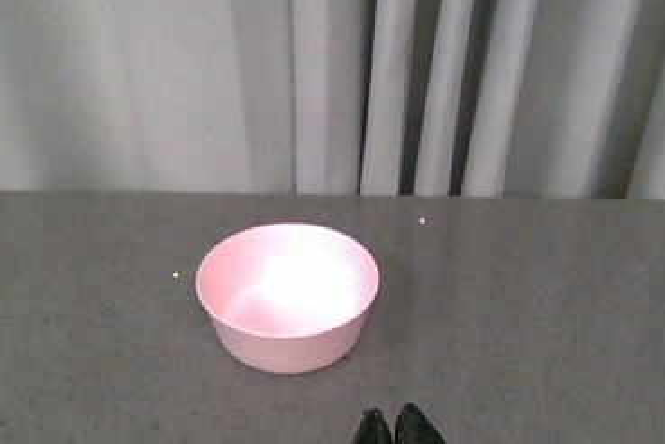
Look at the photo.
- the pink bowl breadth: 4.5 inches
